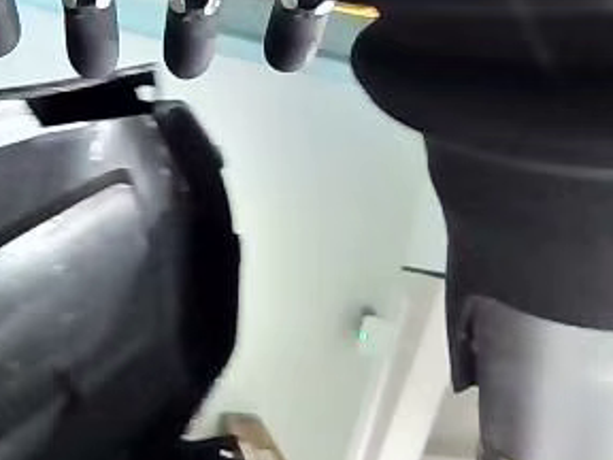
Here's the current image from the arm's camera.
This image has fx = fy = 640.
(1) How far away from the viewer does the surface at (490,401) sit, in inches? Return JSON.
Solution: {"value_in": 3.4}
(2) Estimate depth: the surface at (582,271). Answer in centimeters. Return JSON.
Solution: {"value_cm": 6.6}
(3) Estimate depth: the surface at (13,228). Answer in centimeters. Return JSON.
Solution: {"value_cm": 16.1}
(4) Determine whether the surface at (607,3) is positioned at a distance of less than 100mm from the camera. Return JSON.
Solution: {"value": true}
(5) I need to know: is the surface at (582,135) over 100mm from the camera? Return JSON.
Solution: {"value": false}
